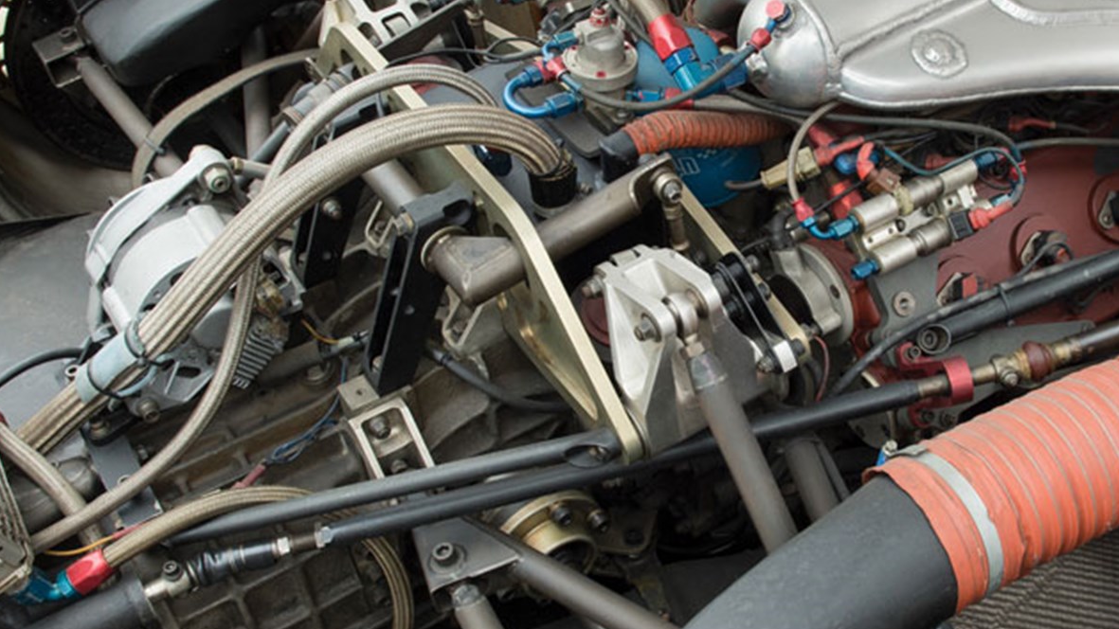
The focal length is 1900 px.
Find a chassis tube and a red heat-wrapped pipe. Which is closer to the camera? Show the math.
Chassis tube: at (742, 451), depth ≈ 150.9 cm
Red heat-wrapped pipe: at (700, 131), depth ≈ 167.8 cm
Depths: 150.9 < 167.8
Closer to the camera: chassis tube
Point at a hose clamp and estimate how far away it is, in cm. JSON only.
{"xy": [971, 510], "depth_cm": 137.5}
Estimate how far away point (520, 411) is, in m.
1.75
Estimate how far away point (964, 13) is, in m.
1.68
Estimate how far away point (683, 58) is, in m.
1.72
